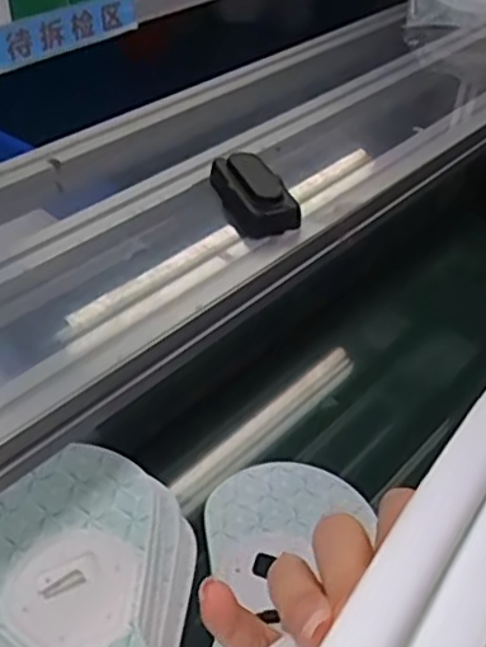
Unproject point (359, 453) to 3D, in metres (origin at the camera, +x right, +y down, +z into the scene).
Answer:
(0.278, 0.309, 1.743)

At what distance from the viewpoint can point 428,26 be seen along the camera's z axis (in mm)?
963

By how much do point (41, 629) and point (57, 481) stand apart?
0.13m

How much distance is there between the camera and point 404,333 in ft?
4.92

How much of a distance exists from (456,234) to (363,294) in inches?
9.47

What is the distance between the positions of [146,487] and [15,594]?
13.3 centimetres

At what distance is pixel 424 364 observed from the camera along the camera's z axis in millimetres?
1567

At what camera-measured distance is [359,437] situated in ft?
5.61

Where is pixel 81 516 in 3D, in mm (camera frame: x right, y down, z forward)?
(-137, 164, 614)

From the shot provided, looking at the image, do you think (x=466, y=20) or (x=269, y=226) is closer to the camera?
(x=269, y=226)

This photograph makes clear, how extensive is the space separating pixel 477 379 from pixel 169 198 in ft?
3.75

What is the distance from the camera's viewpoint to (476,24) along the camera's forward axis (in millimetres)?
956

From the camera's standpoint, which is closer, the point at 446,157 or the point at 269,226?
the point at 269,226

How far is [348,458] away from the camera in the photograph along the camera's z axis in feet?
5.73

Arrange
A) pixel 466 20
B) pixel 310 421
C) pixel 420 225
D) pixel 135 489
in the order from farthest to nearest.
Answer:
pixel 310 421 > pixel 420 225 > pixel 466 20 > pixel 135 489

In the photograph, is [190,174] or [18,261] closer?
[18,261]

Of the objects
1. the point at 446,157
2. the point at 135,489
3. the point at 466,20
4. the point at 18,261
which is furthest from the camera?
the point at 466,20

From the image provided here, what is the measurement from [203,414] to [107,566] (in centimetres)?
94.2

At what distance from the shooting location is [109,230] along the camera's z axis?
1.928ft

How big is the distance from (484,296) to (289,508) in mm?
814

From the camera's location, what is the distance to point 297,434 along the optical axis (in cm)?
171.5

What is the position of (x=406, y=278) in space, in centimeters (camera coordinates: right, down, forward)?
(31.2, -8.7, 137.0)

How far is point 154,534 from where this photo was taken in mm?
610
